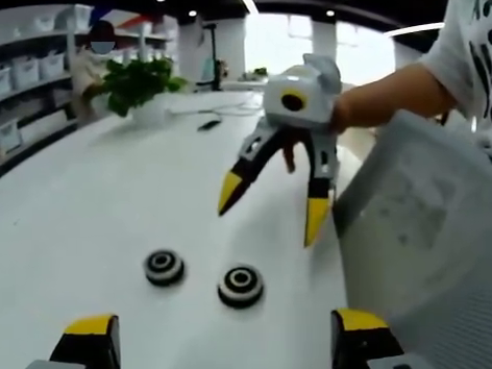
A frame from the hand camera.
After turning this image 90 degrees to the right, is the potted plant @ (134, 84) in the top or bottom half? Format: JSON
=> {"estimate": "top"}
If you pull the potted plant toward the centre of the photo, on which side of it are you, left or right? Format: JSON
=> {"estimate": "right"}
